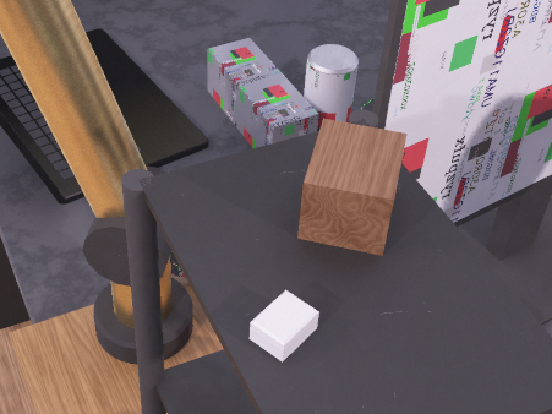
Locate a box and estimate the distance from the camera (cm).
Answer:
[257, 94], 115.7 cm

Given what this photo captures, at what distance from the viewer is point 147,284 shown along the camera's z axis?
58.6 centimetres

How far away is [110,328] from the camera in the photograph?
91.6 cm

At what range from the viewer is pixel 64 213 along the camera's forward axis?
1.08 meters

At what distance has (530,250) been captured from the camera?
1069 millimetres

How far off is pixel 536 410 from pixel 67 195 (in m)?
0.77

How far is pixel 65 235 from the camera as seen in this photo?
1.06m

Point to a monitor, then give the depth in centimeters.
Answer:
(515, 86), 80.9 centimeters

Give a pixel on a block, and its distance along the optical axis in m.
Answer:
[351,186], 0.475 m

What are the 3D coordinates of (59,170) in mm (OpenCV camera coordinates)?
(-277, -46, 1120)

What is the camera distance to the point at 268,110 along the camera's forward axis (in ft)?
3.72

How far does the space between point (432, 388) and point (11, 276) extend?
1.68 metres

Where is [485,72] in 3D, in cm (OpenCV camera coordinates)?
(17.9, -11.5, 76.6)

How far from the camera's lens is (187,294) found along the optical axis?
957mm

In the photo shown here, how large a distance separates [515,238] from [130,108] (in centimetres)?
54.2

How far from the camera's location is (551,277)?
3.411ft

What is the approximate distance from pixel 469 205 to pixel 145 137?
47.2cm
